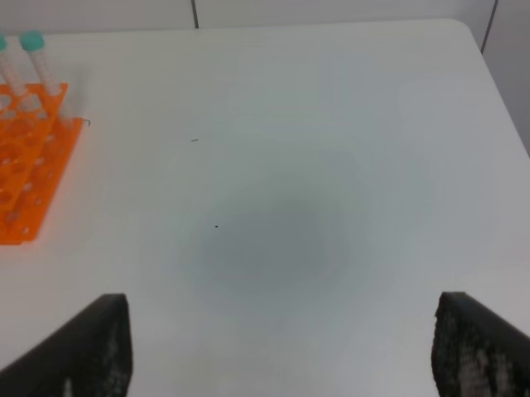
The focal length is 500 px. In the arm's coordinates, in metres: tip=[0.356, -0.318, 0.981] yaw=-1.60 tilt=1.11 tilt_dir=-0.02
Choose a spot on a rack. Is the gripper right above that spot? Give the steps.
Rack: pixel (29, 181)
Spot straight below the gripper: below the picture
Gap right in the picture: about -0.227 m
Gap up in the picture: about 0.271 m
Picture right, in the arm's axes = (cos(yaw), sin(yaw)) = (cos(-1.60), sin(-1.60)) = (-0.029, -1.000)
Picture up, in the arm's axes = (-sin(yaw), cos(yaw)) = (1.000, -0.029)
Move = gap right * picture right + gap up * picture up = -0.227 * (-0.029, -1.000) + 0.271 * (1.000, -0.029) = (0.278, 0.219) m
New position = tip + move = (0.356, -0.318) + (0.278, 0.219) = (0.634, -0.099) m
Length of the move = sqrt(0.278^2 + 0.219^2) = 0.354 m
Lined up (within 0.02 m)? 0.354 >= 0.02, so no
